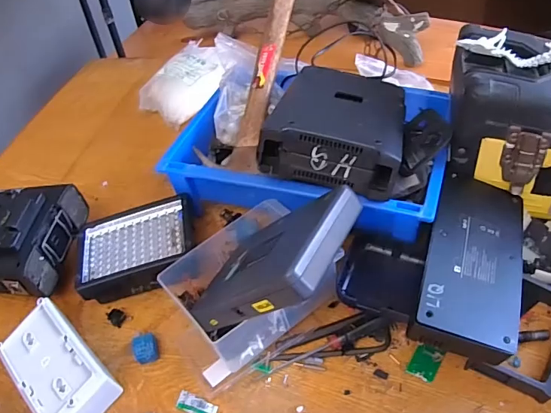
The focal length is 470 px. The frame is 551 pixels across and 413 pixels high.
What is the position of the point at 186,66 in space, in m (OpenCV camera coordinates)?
(-0.149, -0.231, 0.729)

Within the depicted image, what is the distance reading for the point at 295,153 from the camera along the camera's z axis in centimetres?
43.2

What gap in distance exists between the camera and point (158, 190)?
0.626 meters

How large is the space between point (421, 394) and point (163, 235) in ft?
1.048

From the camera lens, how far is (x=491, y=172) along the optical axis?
45.3 cm

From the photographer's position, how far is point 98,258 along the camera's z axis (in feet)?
1.652

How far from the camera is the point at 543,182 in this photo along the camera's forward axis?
1.434ft

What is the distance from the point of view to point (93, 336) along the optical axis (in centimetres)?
48.2

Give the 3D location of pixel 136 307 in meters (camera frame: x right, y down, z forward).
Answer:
(-0.159, 0.107, 0.498)

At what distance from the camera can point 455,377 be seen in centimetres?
38.8

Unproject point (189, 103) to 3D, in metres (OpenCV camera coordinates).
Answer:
(-0.134, -0.161, 0.701)

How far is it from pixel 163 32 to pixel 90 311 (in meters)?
0.869

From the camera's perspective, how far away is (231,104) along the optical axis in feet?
1.842

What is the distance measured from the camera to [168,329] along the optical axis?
0.475m

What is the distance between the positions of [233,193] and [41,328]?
272mm

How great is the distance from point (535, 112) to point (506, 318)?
0.667ft
